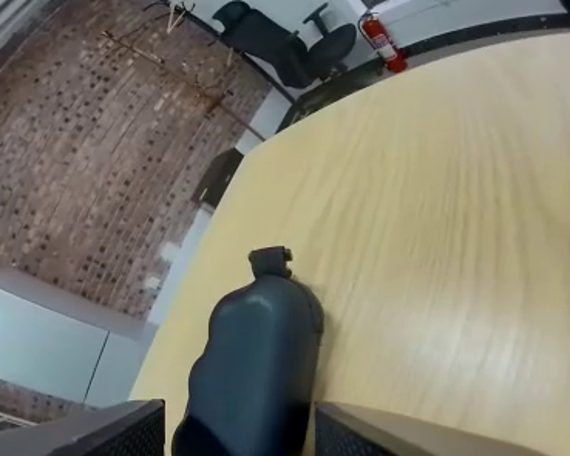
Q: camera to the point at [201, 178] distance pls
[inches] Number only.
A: 74.5
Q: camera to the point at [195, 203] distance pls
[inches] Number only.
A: 68.6
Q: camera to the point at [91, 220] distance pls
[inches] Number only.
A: 53.1
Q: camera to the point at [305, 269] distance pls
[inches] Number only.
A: 7.0
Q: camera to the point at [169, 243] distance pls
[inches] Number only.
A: 67.6
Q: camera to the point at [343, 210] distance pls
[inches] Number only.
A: 7.3
